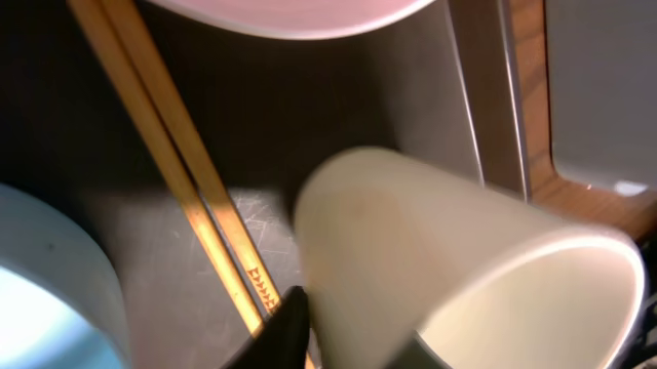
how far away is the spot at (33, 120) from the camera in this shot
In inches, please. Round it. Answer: Approx. 4 in.
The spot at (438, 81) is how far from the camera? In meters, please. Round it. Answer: Approx. 0.14 m.
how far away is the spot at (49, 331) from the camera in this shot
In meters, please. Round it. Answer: Approx. 0.11 m.
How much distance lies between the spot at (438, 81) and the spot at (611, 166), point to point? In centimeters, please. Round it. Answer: Approx. 10 cm.
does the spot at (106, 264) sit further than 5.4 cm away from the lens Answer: Yes.
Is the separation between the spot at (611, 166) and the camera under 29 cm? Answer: Yes.
